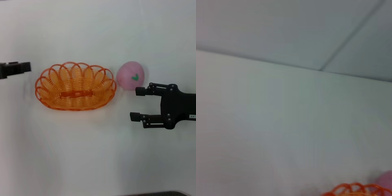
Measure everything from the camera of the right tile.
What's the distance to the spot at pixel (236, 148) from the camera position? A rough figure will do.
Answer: 12in.
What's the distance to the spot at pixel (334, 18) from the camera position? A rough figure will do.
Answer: 18in.
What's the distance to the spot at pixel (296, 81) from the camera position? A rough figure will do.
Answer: 19in.
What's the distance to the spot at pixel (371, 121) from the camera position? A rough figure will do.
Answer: 22in.
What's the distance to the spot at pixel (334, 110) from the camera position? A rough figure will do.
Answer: 19in.
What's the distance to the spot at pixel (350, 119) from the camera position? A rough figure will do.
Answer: 20in.
